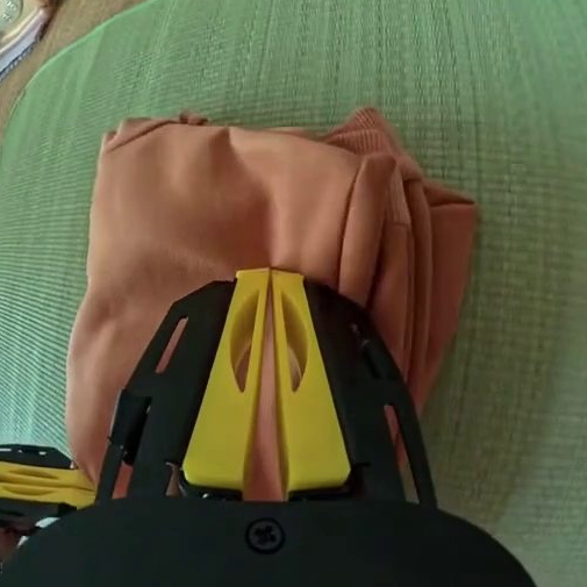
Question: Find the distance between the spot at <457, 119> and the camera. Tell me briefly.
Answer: Approximately 8.0 inches.

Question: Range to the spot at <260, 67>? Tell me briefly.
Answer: Roughly 10.4 inches from the viewpoint.

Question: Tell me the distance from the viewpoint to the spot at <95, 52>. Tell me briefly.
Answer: Its depth is about 14.4 inches.

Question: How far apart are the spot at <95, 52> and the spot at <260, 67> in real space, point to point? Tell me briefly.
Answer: It comes to 13.3 inches.

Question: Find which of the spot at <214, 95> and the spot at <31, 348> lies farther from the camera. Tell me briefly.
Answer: I'd go with the spot at <31, 348>.

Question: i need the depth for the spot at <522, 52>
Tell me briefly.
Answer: The camera is 7.1 inches from the spot at <522, 52>.

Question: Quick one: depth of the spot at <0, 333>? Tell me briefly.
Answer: Close to 17.0 inches.

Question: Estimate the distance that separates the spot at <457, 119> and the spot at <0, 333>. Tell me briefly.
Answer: They're about 28.0 inches apart.

